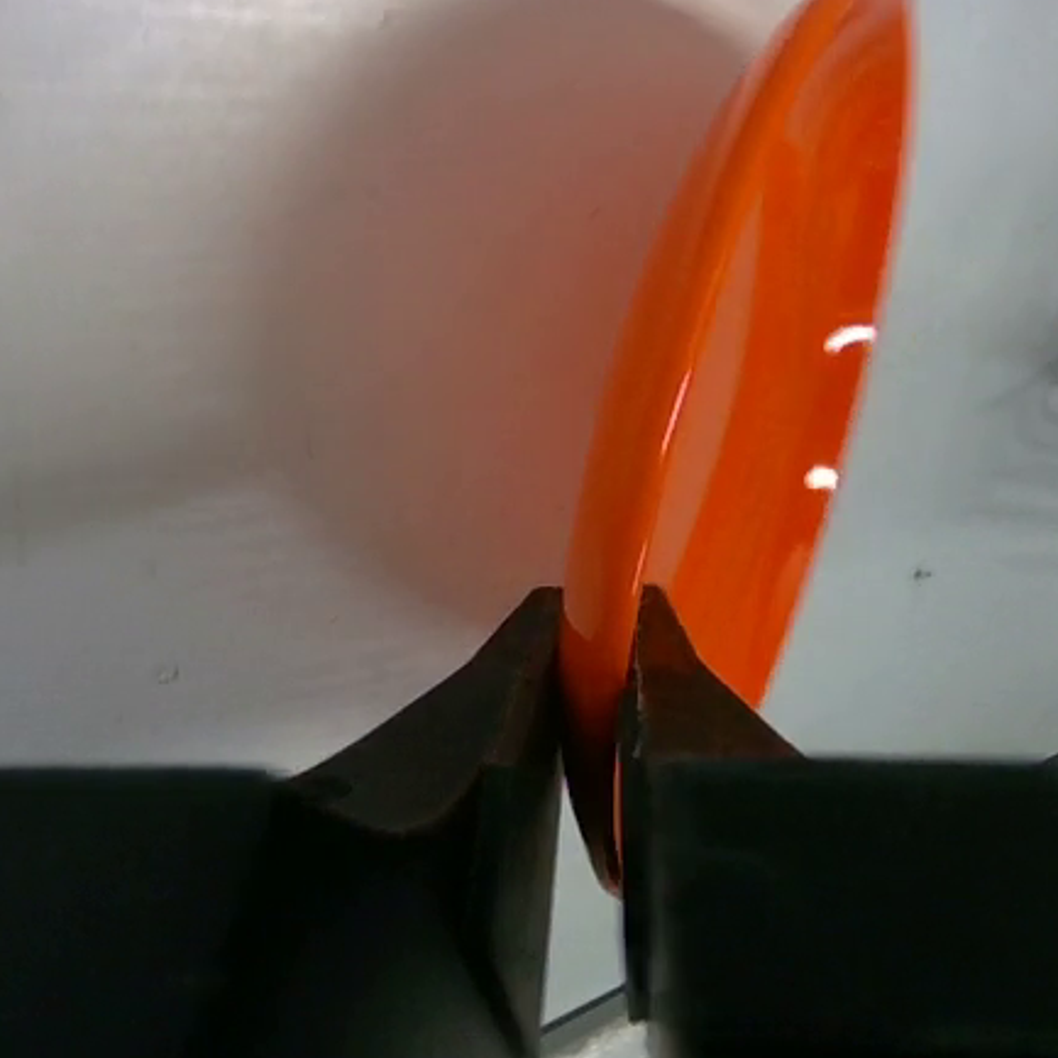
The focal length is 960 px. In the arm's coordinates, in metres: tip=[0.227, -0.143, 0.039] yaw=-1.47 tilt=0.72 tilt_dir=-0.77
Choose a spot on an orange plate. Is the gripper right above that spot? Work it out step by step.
Orange plate: at (712, 470)
Going straight down, the gripper lands at: (467, 507)
Error right in the image ≈ 0.053 m
Error up in the image ≈ -0.002 m
Image right, in the arm's axes = (cos(yaw), sin(yaw)) = (cos(-1.47), sin(-1.47)) = (0.101, -0.995)
Image up, in the arm's axes = (-sin(yaw), cos(yaw)) = (0.995, 0.101)
Move = error right · image right + error up · image up = 0.053 · (0.101, -0.995) + (-0.002) · (0.995, 0.101) = (0.003, -0.053) m
Target = tip + move = (0.227, -0.143) + (0.003, -0.053) = (0.230, -0.196) m
Distance to move = √(0.003² + (-0.053)²) = 0.053 m
Lined up (within 0.02 m)? 0.053 ≥ 0.02, so no
